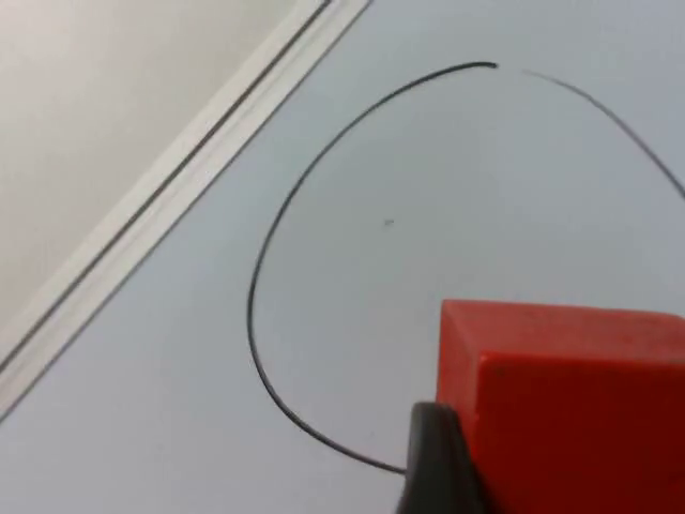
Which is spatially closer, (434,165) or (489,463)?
(489,463)

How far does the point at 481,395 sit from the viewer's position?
9.4 centimetres

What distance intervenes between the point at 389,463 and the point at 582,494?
0.108m

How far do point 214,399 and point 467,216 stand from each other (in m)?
0.098

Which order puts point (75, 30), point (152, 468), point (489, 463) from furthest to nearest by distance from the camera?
point (75, 30)
point (152, 468)
point (489, 463)

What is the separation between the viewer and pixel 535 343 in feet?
0.336

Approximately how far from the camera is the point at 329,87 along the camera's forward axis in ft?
0.708

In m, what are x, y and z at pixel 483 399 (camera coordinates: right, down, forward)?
(0.020, 0.018, 0.094)

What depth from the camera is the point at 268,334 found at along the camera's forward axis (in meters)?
0.203

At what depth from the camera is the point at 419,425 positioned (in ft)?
0.350

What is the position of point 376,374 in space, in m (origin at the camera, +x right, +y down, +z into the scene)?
(0.011, 0.030, 0.201)

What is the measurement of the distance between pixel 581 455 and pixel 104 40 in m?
0.203

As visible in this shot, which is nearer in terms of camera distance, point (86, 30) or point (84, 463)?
point (84, 463)

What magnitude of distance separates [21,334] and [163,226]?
0.055 m

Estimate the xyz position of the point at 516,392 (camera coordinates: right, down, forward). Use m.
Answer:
(0.025, 0.017, 0.094)

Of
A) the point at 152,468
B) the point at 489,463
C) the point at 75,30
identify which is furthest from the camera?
the point at 75,30

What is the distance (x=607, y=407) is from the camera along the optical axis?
93mm

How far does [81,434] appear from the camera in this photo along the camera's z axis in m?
0.200

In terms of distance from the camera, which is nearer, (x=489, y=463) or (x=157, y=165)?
(x=489, y=463)

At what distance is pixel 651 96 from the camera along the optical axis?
21.4cm

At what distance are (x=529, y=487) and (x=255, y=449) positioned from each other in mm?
119

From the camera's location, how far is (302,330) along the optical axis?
0.203m
